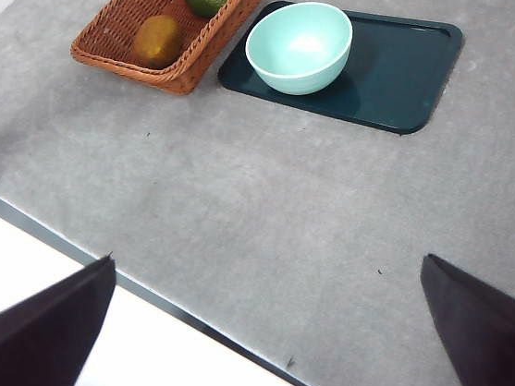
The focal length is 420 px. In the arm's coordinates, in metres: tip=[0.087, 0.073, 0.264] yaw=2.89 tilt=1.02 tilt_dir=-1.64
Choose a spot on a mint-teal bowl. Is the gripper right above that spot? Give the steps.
Mint-teal bowl: pixel (298, 46)
Spot straight below the gripper: below the picture
Gap right in the picture ≈ -0.027 m
Gap up in the picture ≈ 0.376 m
Picture right, in the arm's axes = (cos(yaw), sin(yaw)) = (cos(2.89), sin(2.89)) = (-0.969, 0.249)
Picture up, in the arm's axes = (-sin(yaw), cos(yaw)) = (-0.249, -0.969)
Move = gap right * picture right + gap up * picture up = -0.027 * (-0.969, 0.249) + 0.376 * (-0.249, -0.969) = (-0.067, -0.371) m
Target = tip + move = (0.087, 0.073) + (-0.067, -0.371) = (0.020, -0.298) m
Distance to move = sqrt((-0.067)^2 + (-0.371)^2) = 0.377 m
Lined up (within 0.02 m)? 0.377 >= 0.02, so no
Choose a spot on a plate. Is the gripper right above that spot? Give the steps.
Plate: pixel (399, 69)
Spot straight below the gripper: below the picture
Gap right in the picture ≈ 0.085 m
Gap up in the picture ≈ 0.323 m
Picture right, in the arm's axes = (cos(yaw), sin(yaw)) = (cos(2.89), sin(2.89)) = (-0.969, 0.249)
Picture up, in the arm's axes = (-sin(yaw), cos(yaw)) = (-0.249, -0.969)
Move = gap right * picture right + gap up * picture up = 0.085 * (-0.969, 0.249) + 0.323 * (-0.249, -0.969) = (-0.163, -0.292) m
Target = tip + move = (0.087, 0.073) + (-0.163, -0.292) = (-0.076, -0.219) m
Distance to move = sqrt((-0.163)^2 + (-0.292)^2) = 0.334 m
Lined up (within 0.02 m)? 0.334 >= 0.02, so no
